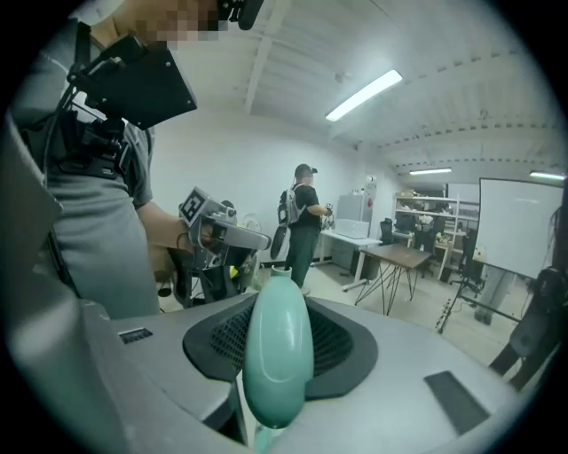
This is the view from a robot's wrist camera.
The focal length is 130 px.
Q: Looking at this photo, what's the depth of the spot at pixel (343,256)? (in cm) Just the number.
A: 308.7
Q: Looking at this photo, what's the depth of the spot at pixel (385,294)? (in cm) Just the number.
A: 188.3
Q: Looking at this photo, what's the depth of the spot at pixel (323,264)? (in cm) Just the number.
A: 327.6
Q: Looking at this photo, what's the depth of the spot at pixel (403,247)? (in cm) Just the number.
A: 179.7
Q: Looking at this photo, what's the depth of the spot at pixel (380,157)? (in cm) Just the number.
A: 353.3
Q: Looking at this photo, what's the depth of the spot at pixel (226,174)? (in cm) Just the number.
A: 236.3
